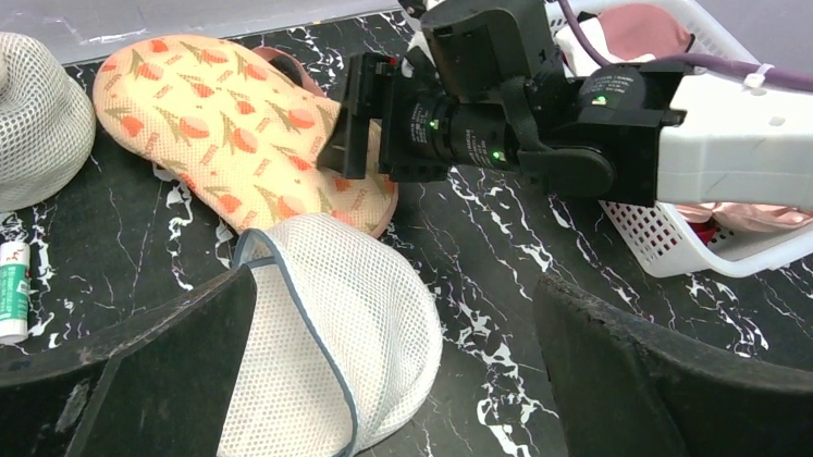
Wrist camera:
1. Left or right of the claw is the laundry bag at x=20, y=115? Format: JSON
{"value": "left"}
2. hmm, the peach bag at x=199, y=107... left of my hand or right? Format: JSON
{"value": "left"}
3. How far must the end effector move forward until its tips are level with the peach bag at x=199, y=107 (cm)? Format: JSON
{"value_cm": 28.5}
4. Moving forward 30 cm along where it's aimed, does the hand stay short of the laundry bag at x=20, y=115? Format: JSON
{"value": false}
